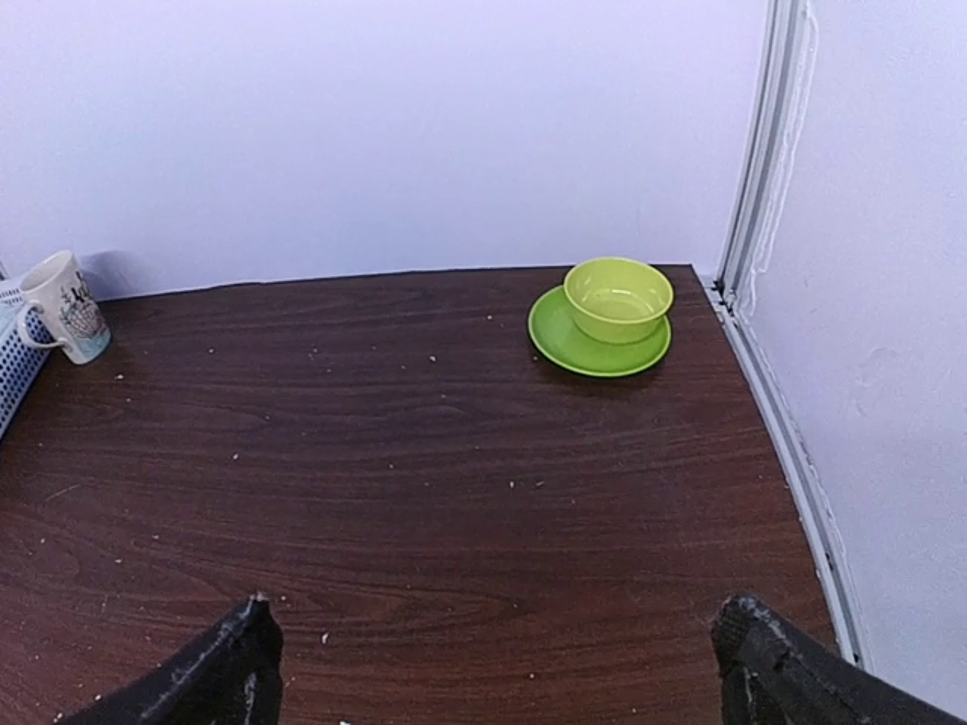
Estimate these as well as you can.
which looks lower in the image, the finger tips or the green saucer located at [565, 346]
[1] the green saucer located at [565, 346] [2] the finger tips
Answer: [2]
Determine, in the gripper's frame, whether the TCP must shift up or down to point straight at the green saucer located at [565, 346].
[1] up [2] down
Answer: [2]
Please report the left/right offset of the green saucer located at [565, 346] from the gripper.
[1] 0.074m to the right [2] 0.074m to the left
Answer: [1]
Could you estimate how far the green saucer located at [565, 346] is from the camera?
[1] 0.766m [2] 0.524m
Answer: [2]
